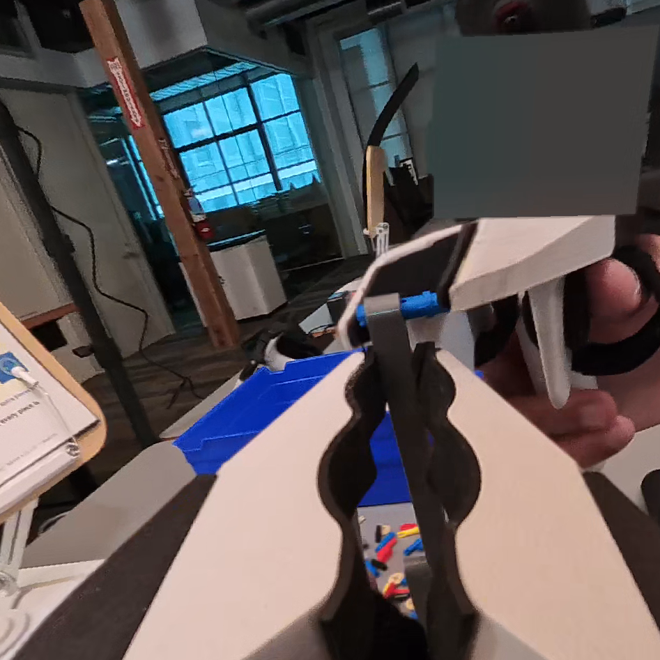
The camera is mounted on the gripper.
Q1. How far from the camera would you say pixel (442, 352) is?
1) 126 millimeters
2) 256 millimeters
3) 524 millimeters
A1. 1

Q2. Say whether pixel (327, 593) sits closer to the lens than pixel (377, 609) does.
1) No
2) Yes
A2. 2

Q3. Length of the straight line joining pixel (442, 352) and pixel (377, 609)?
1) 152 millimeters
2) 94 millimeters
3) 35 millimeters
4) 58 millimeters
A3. 4

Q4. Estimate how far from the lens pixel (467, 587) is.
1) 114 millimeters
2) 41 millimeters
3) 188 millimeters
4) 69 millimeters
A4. 4

